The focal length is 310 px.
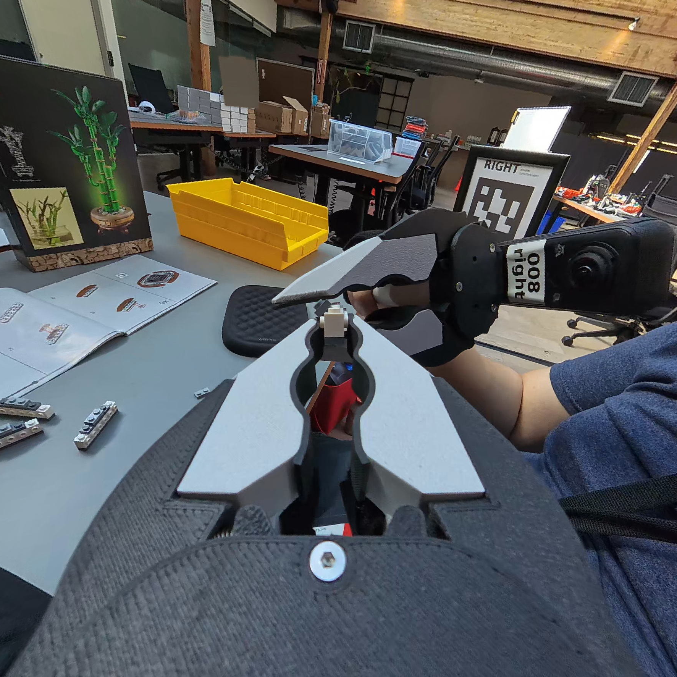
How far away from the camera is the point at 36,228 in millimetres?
462

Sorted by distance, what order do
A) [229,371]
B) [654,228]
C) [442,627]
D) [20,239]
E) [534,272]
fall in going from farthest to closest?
[20,239] > [229,371] > [534,272] > [654,228] > [442,627]

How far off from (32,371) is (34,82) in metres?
0.376

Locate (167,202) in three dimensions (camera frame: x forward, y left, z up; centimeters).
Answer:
(87.5, 48.1, 38.1)

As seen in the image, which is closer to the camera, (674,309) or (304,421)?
(304,421)

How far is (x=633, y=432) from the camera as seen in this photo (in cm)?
21.4

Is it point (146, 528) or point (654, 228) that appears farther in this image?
point (654, 228)

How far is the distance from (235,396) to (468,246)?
0.169 metres

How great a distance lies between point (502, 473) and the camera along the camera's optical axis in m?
0.067

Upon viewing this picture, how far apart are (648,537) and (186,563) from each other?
0.242m

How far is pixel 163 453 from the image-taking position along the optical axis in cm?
7.2

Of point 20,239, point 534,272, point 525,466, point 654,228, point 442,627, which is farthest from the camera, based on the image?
point 20,239

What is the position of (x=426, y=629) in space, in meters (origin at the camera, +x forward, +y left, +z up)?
(0.042, -0.012, -0.041)

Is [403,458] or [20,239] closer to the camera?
[403,458]

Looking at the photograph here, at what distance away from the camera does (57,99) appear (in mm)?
426

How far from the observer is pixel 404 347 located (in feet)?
0.581

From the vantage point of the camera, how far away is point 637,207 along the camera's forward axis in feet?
10.168

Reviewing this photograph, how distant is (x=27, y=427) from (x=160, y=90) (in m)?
4.477

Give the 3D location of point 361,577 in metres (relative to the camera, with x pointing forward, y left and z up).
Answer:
(0.047, -0.004, -0.038)

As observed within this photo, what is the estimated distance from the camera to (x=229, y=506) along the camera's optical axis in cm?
6.2

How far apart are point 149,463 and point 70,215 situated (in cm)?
60.6

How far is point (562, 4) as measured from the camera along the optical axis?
5102mm

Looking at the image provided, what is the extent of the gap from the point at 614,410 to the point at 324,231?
66.9 cm
